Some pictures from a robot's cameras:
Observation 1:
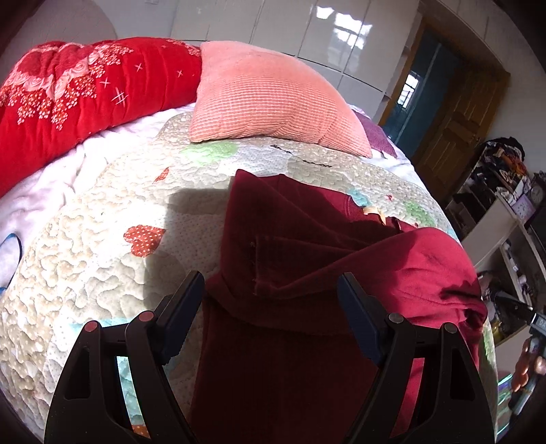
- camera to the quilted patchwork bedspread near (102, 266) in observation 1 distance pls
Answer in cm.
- approximately 14.9 cm
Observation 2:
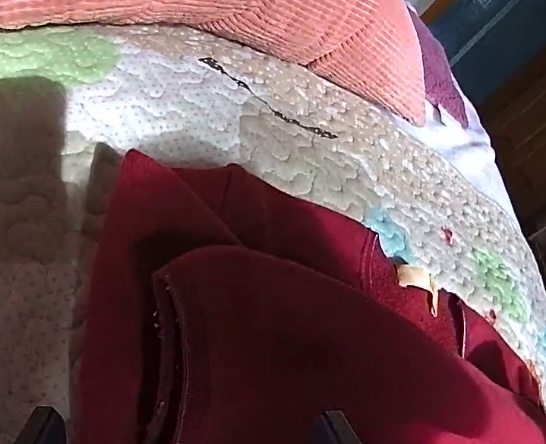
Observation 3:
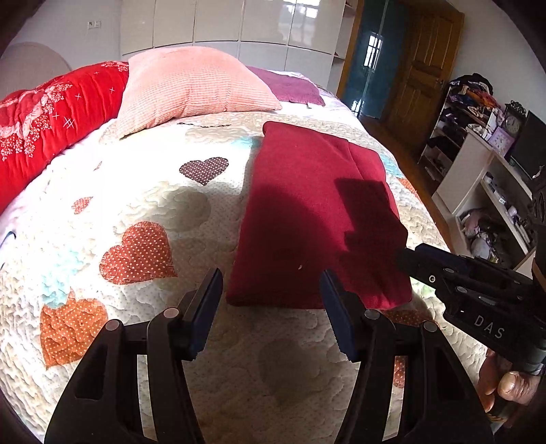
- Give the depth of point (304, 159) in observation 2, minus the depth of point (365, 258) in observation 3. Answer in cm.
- 14.8 cm
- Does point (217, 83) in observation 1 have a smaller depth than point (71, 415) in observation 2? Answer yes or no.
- no
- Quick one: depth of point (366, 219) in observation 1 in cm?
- approximately 28.1 cm
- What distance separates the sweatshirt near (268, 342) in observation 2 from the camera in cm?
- approximately 15.6 cm
